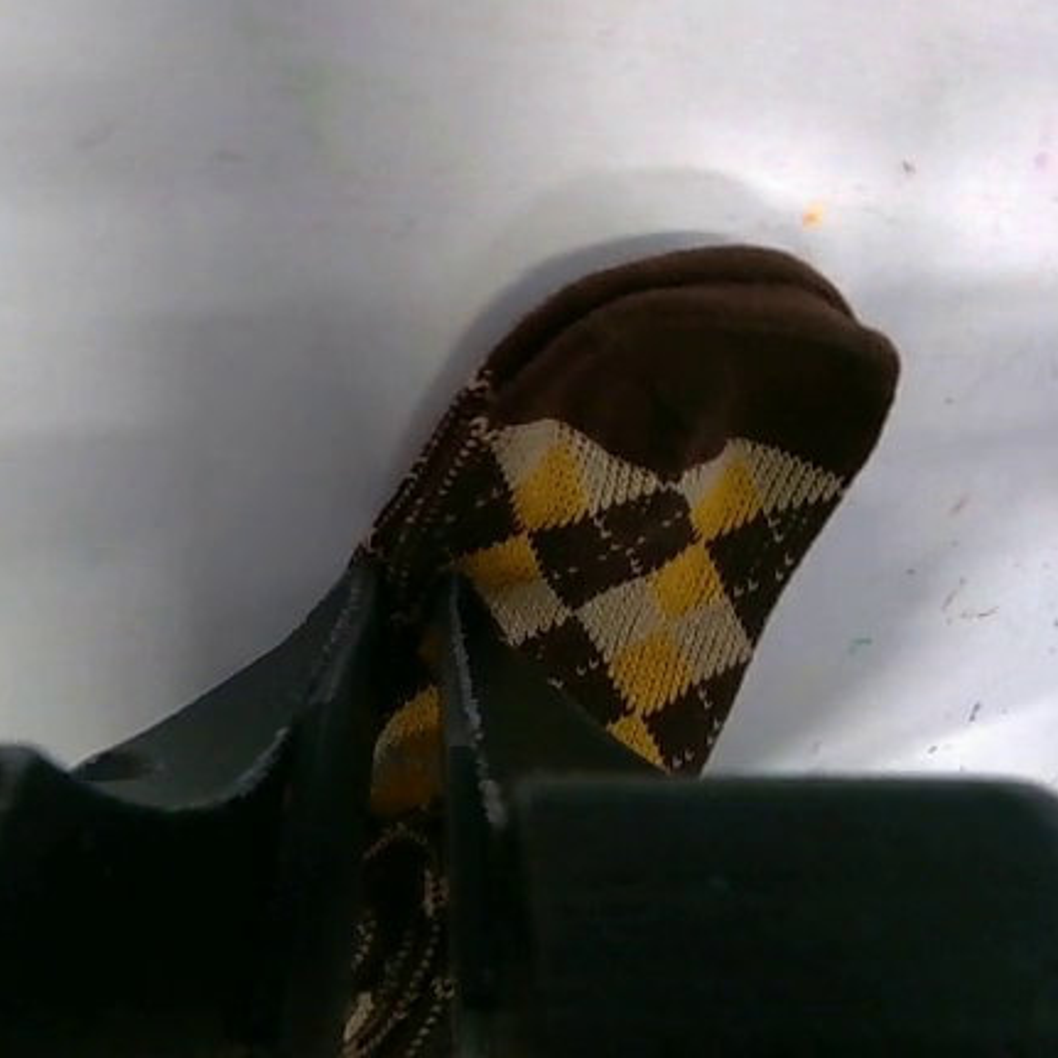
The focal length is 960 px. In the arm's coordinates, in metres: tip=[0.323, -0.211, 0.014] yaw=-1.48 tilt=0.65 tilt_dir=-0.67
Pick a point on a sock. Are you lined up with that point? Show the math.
Sock: at (632, 479)
Going straight down, the gripper lands at: (407, 589)
Error right in the picture ≈ 0.036 m
Error up in the picture ≈ 0.015 m
Picture right, in the arm's axes = (cos(yaw), sin(yaw)) = (cos(-1.48), sin(-1.48)) = (0.091, -0.996)
Picture up, in the arm's axes = (-sin(yaw), cos(yaw)) = (0.996, 0.091)
Move = error right × picture right + error up × picture up = 0.036 × (0.091, -0.996) + 0.015 × (0.996, 0.091) = (0.018, -0.034) m
Goal = tip + move = (0.323, -0.211) + (0.018, -0.034) = (0.341, -0.245) m
Distance to move = √(0.018² + (-0.034)²) = 0.038 m
Lined up (within 0.02 m)? 0.038 ≥ 0.02, so no
